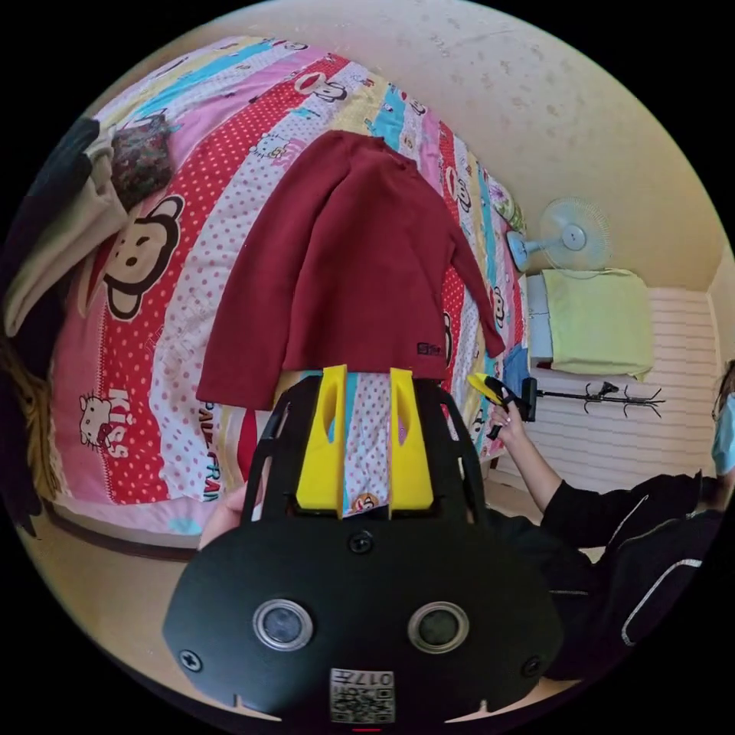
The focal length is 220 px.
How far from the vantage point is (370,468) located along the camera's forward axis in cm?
52.1

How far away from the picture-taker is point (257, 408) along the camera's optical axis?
333mm

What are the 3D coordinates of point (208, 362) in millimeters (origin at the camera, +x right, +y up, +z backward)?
(-267, 21, -296)

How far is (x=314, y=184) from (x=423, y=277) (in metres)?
0.379

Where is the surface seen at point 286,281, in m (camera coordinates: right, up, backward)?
(-0.153, 0.170, -0.353)

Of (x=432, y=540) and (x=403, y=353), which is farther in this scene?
(x=403, y=353)

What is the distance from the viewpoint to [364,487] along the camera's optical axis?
1.604 feet

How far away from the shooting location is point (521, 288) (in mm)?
1271

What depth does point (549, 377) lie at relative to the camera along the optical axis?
2.235 m

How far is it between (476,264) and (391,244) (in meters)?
0.431

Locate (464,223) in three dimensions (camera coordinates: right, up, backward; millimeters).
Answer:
(439, 711, -814)

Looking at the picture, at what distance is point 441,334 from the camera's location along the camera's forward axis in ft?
2.008

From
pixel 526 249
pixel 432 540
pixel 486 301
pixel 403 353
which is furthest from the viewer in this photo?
pixel 526 249

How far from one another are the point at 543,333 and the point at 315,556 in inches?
112.90

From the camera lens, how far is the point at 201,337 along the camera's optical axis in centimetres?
29.9

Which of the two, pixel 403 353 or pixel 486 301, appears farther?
pixel 486 301

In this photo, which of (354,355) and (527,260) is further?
(527,260)

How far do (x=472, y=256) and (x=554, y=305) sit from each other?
2.106 m

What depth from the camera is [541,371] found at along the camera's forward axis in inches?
91.68

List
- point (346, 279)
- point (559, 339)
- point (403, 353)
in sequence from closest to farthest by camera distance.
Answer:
point (346, 279)
point (403, 353)
point (559, 339)

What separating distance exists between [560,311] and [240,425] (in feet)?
9.606

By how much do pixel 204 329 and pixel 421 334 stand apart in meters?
0.513

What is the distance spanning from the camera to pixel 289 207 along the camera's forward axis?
0.338 m
